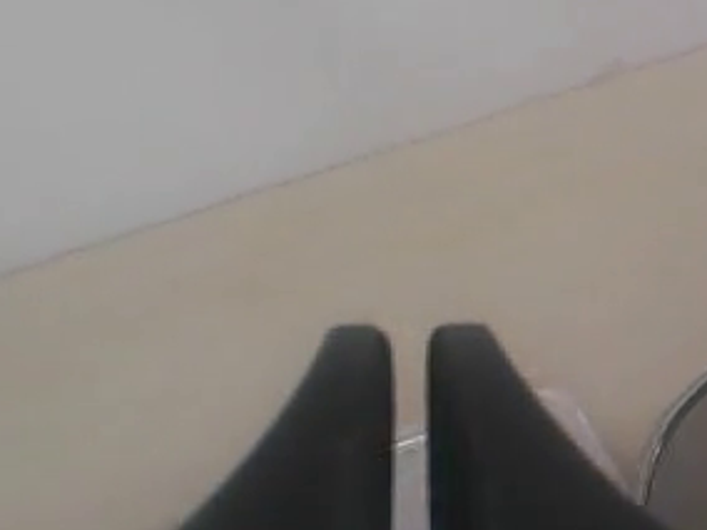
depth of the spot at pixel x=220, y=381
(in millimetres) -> Approx. 646 millimetres.
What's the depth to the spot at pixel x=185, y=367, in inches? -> Approx. 25.9 inches.
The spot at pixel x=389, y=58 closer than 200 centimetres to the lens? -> Yes.
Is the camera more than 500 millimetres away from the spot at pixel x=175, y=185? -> Yes.
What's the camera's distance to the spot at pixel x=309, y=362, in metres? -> Approx. 0.646 metres.
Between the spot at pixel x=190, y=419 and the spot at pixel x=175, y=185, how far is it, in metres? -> Approx. 0.162 metres.
